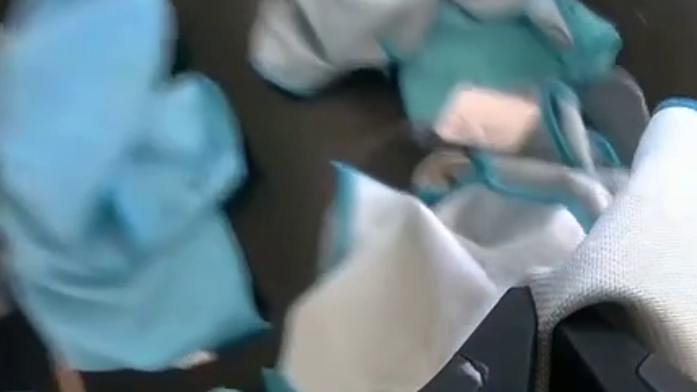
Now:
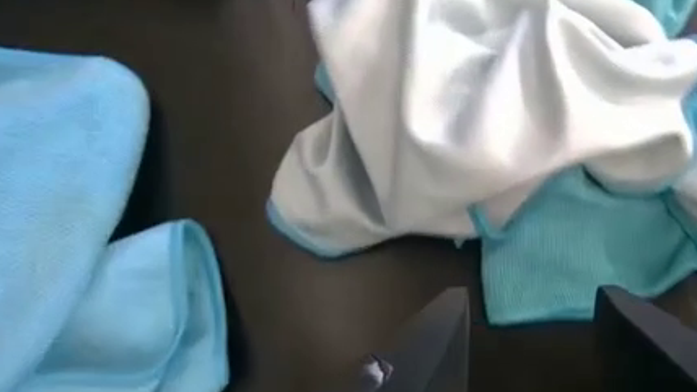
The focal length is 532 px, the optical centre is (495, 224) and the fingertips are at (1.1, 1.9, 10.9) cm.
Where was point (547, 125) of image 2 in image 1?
out of view
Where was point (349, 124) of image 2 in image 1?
out of view
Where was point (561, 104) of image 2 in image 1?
out of view
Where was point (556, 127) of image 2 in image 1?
out of view
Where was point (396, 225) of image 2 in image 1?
[332, 56]
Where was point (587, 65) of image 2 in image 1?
out of view
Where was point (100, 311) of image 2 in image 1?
[159, 128]
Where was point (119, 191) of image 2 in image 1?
[159, 59]
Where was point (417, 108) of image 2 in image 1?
out of view
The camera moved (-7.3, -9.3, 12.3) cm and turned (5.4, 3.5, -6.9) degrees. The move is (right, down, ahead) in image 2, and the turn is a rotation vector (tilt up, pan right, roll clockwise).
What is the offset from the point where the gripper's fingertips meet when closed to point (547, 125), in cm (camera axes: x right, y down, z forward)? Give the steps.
In image 1: out of view, so can't triangulate
Estimated depth ≈ 20.2 cm
Right of the camera = (x − centre x) × depth / focal length = (547 − 495) × 20.2 / 532 = 2.0 cm
Down from the camera = (y − centre y) × depth / focal length = (125 − 224) × 20.2 / 532 = -3.8 cm
Offset = (right, down, depth) − fingertips = (2.0, -3.8, 20.2) − (1.1, 1.9, 10.9) = (0.9, -5.7, 9.3) cm
Would the fingertips close on that exact spot? no
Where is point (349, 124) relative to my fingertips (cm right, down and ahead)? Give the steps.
In image 1: out of view, so can't triangulate
Estimated depth ≈ 22.0 cm
Right of the camera = (x − centre x) × depth / focal length = (349 − 495) × 22.0 / 532 = -6.0 cm
Down from the camera = (y − centre y) × depth / focal length = (124 − 224) × 22.0 / 532 = -4.1 cm
Offset = (right, down, depth) − fingertips = (-6.0, -4.1, 22.0) − (1.1, 1.9, 10.9) = (-7.1, -6.0, 11.1) cm
Would the fingertips close on that exact spot? no
